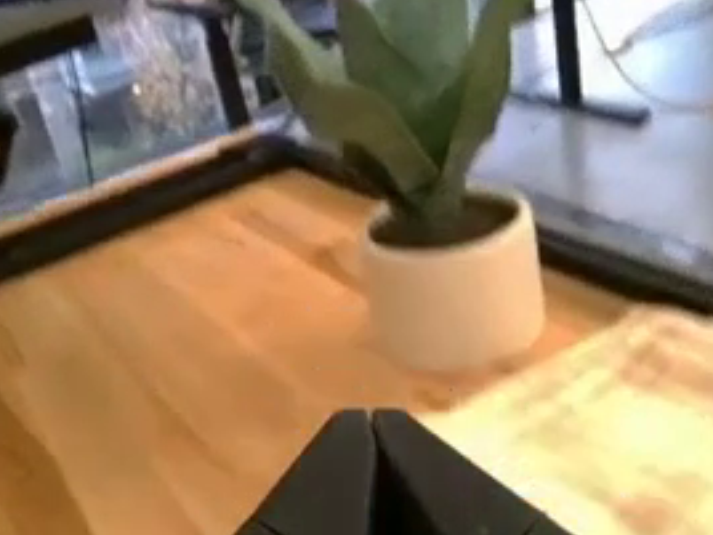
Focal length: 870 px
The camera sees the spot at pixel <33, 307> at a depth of 67.7 centimeters.
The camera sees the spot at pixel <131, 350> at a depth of 57.8 centimeters.
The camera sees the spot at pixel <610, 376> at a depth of 41.5 centimeters.
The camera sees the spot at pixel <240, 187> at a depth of 84.0 centimeters.
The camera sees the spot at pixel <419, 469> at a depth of 8.8 centimeters.
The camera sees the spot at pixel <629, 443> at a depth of 36.9 centimeters.
